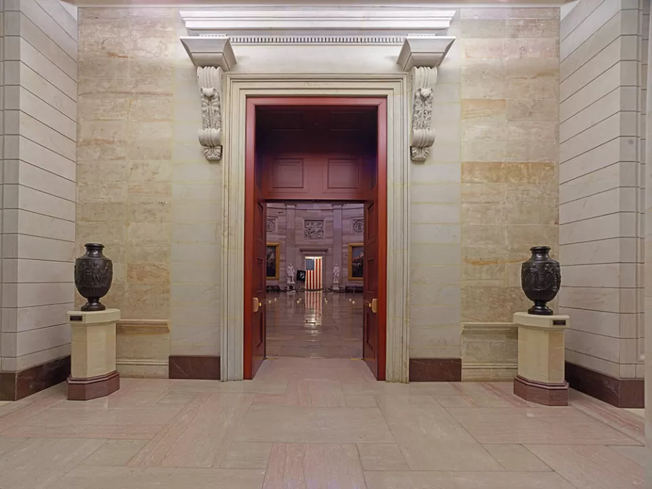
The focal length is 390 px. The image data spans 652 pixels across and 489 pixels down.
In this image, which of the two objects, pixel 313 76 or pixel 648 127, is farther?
pixel 313 76

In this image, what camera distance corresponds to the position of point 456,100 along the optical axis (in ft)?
15.4

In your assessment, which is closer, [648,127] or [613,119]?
[648,127]

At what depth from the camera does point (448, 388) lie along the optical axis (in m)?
4.32

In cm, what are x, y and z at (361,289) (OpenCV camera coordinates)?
(198, 251, 2186)

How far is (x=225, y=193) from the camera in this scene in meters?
4.59

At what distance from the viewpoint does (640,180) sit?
3.83m

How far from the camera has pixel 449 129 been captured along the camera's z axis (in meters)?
4.68

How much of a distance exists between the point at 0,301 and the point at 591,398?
6.02 meters

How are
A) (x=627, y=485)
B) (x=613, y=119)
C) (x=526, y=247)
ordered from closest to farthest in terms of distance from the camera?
(x=627, y=485), (x=613, y=119), (x=526, y=247)

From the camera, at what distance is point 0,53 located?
398cm

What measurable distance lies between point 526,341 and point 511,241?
3.96ft

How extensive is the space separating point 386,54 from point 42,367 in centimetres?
517

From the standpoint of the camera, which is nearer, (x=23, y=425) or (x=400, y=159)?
(x=23, y=425)

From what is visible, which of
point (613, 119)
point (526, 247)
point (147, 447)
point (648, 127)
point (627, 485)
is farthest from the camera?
point (526, 247)

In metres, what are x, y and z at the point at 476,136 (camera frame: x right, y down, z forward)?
(1.79, -1.29, 4.68)

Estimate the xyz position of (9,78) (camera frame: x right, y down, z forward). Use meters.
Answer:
(-3.18, -1.67, 3.96)

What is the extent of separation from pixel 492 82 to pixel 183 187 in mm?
3889

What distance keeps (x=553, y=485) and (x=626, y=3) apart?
440cm

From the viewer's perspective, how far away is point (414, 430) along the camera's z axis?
10.4 ft

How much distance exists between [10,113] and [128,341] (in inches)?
106

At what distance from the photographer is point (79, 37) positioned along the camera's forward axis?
474 centimetres

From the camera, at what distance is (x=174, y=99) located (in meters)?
4.71
